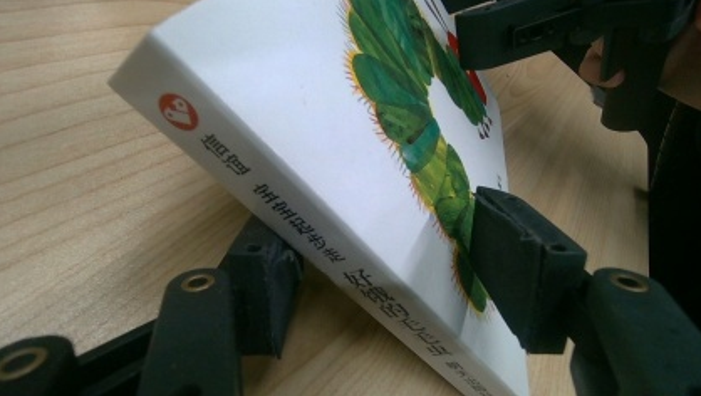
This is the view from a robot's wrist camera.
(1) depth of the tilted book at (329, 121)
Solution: 72 millimeters
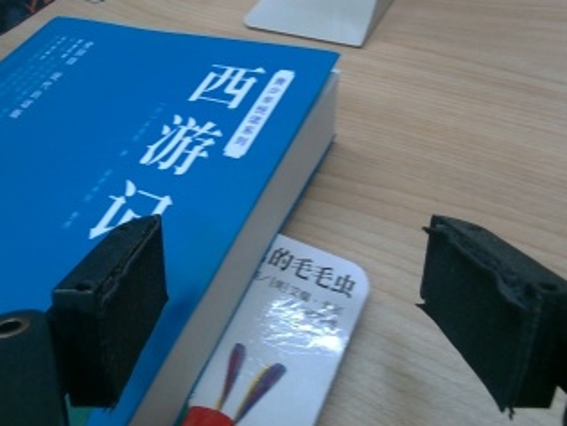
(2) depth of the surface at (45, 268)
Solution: 117 millimeters
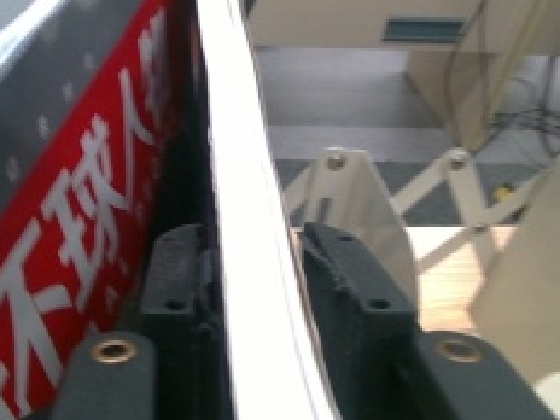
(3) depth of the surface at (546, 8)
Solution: 1550 millimeters
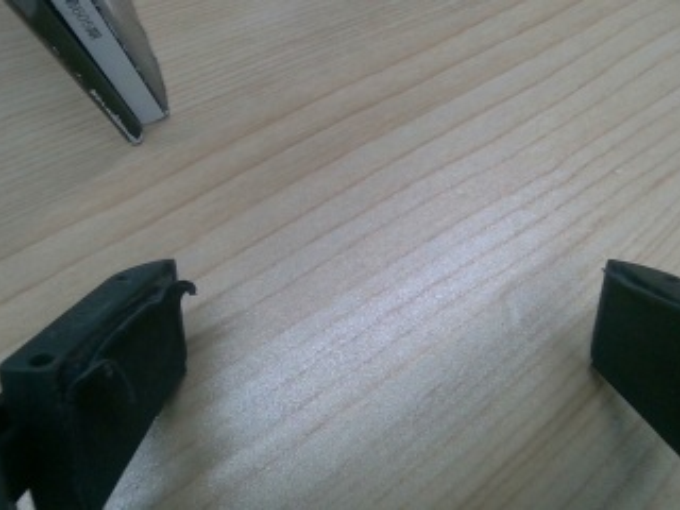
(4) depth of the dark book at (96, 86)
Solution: 108 millimeters
